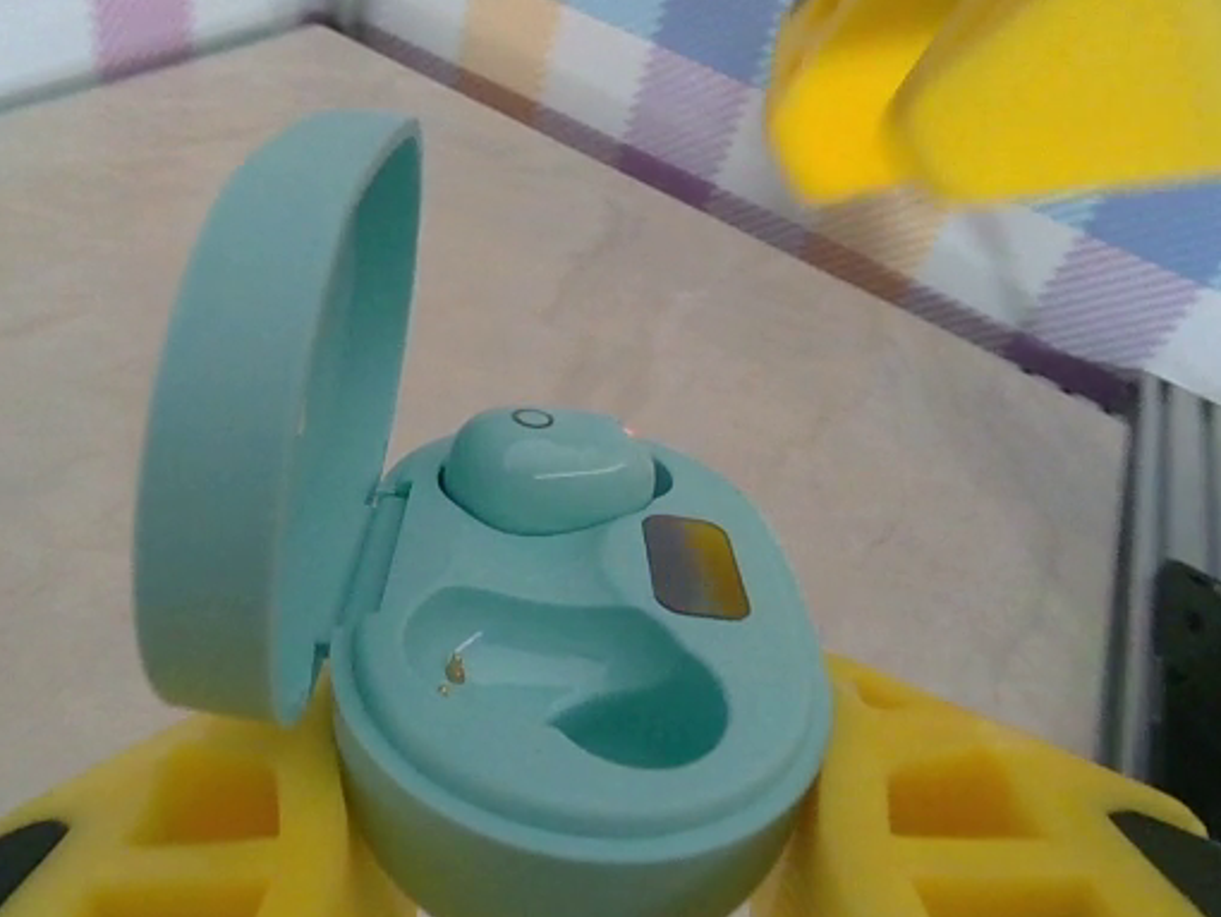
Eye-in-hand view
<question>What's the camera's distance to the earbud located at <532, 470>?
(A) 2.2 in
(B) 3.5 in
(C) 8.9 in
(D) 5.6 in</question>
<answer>(B)</answer>
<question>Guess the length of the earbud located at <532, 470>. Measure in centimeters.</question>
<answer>2.0 cm</answer>
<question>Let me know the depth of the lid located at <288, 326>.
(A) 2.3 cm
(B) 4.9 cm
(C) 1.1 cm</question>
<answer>(B)</answer>
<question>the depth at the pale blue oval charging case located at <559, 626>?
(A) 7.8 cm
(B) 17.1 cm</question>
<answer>(A)</answer>
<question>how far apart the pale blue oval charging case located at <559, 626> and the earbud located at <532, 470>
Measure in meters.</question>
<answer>0.016 m</answer>
